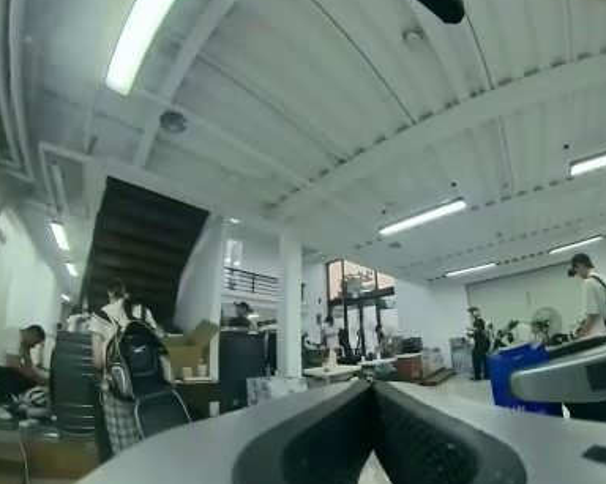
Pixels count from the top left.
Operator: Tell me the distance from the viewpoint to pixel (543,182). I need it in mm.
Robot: Around 2209 mm.
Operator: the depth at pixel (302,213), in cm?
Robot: Around 356.2 cm.
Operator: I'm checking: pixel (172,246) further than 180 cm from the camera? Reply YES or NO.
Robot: YES.
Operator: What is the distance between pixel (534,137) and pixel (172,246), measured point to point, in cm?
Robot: Around 493.9 cm.
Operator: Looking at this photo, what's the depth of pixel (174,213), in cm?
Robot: Around 332.1 cm.
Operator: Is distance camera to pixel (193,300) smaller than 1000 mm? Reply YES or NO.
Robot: NO.
